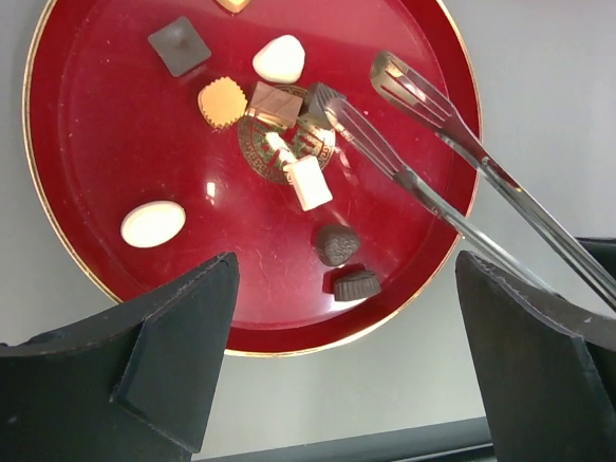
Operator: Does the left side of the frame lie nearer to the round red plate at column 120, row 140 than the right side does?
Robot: yes
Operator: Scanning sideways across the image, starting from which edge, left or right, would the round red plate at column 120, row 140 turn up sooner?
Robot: left
